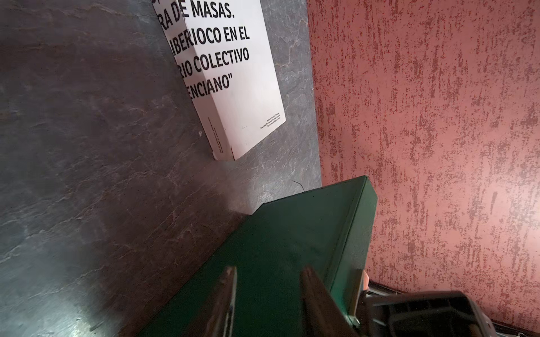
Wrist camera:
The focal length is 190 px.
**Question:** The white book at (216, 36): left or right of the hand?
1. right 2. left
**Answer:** 2. left

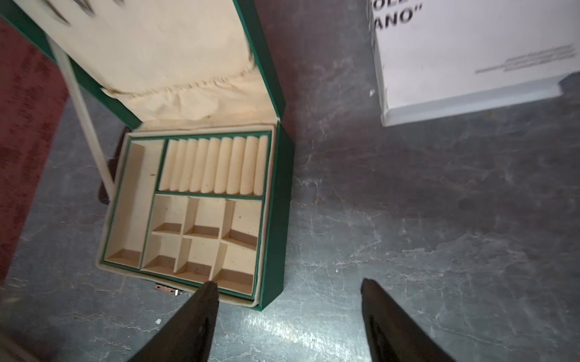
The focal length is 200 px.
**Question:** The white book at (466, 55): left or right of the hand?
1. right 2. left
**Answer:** 1. right

